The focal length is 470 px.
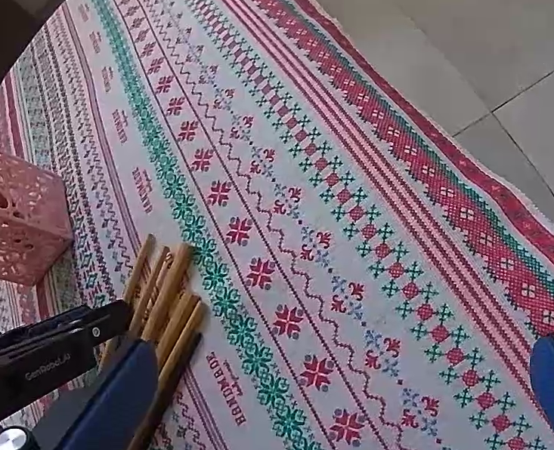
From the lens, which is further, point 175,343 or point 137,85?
point 137,85

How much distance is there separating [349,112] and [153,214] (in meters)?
0.14

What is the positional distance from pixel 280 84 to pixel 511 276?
0.541 feet

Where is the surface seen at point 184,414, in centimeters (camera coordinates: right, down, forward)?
(-5.3, 10.2, 23.5)

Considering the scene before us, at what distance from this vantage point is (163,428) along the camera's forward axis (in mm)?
241

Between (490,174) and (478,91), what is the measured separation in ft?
1.01

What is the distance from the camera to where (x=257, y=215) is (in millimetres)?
244

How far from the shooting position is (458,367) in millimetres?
169

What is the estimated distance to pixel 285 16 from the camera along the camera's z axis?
29.2 cm

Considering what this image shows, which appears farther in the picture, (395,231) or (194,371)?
(194,371)

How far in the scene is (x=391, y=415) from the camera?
0.18m

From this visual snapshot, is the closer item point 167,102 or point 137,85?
point 167,102

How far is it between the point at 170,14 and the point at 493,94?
345 mm

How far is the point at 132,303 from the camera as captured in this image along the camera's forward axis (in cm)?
27.5

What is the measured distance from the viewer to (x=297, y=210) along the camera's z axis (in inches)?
9.11

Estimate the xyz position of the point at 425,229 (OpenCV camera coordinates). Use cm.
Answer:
(6.3, 0.2, 19.2)

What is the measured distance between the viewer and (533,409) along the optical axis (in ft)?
0.48

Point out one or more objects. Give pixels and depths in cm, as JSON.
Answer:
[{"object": "patterned tabletop", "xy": [354, 198], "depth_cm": 21.5}]
